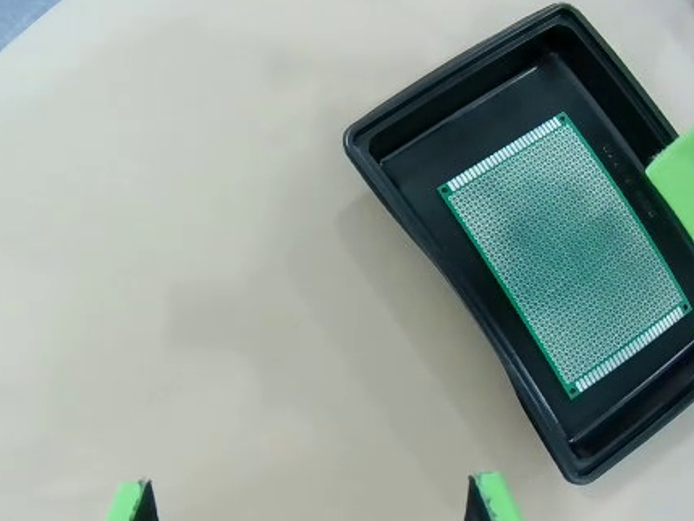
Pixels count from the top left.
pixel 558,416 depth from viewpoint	0.254 m.
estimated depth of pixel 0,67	0.314 m.
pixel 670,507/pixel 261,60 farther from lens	Pixel 261,60.
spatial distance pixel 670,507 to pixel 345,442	0.167 m.
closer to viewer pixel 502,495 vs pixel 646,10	Pixel 502,495.
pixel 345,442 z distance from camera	0.260 m.
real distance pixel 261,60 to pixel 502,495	0.249 m.
